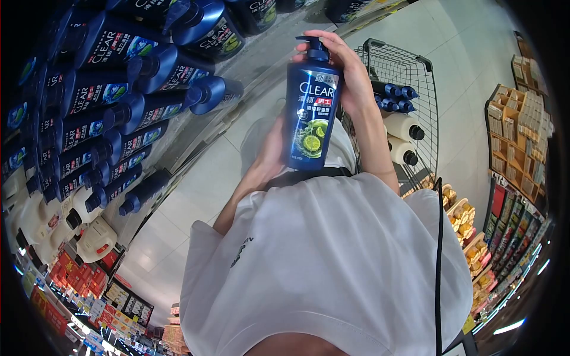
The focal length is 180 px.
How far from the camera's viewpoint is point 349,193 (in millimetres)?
287

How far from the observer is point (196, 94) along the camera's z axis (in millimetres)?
256

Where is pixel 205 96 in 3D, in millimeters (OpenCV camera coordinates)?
(-134, -147, 279)

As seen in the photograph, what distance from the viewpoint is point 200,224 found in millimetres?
389

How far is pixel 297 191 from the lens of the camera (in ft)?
0.98

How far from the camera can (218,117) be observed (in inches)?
19.57

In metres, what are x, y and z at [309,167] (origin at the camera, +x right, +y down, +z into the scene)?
(0.053, -0.023, 0.342)

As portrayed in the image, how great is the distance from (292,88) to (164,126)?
0.35 metres

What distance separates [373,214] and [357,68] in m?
0.21

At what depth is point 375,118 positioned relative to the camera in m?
0.25

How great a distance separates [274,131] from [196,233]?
27.3 cm

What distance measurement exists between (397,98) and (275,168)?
0.72 meters

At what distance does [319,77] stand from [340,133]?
281 mm

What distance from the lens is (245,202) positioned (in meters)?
0.34

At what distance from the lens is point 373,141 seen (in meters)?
0.28

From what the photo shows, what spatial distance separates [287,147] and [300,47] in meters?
0.18

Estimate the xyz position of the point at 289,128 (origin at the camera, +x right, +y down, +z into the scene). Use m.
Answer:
(0.014, -0.086, 0.294)

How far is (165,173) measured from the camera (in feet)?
1.86
